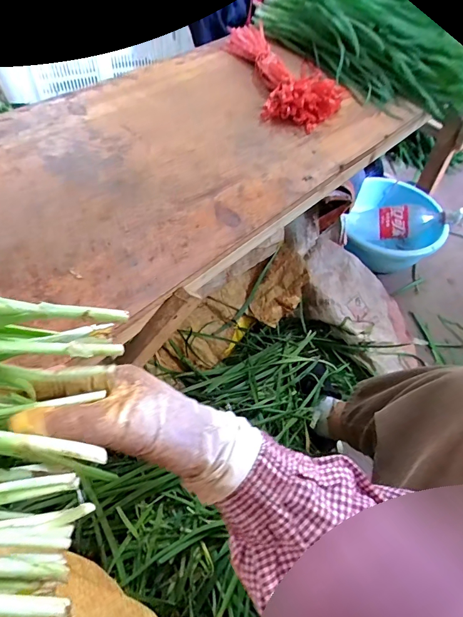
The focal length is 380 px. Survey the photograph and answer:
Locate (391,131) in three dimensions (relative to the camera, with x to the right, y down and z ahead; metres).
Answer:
(0.244, -0.269, 0.584)

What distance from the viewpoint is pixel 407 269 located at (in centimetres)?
95.9

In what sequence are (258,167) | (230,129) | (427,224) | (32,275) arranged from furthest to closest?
(427,224), (230,129), (258,167), (32,275)

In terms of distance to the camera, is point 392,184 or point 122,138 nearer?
point 122,138

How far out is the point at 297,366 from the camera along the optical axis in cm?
79.0

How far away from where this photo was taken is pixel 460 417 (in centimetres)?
38.6

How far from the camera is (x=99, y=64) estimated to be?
44.46 inches

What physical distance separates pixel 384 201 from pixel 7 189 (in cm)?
88.8

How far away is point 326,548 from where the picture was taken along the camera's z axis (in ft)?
0.755

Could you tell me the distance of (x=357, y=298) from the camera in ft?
2.903

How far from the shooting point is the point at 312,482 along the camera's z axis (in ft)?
0.806

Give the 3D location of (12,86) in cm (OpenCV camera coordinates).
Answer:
(-60.7, -61.5, 106.2)

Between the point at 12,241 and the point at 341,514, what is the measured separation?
42.8cm

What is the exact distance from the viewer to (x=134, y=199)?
0.486 metres

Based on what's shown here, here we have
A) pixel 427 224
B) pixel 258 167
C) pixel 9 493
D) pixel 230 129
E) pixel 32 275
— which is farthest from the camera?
pixel 427 224

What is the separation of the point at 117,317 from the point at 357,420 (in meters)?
0.474

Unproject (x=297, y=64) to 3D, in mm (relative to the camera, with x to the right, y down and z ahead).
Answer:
(122, -449, 707)

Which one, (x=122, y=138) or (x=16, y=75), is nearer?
(x=122, y=138)

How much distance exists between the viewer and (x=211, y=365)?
0.760 m

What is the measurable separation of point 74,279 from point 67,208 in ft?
0.368

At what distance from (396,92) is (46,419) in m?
0.704

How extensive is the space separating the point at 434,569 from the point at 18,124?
711 millimetres

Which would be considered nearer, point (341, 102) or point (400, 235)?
point (341, 102)
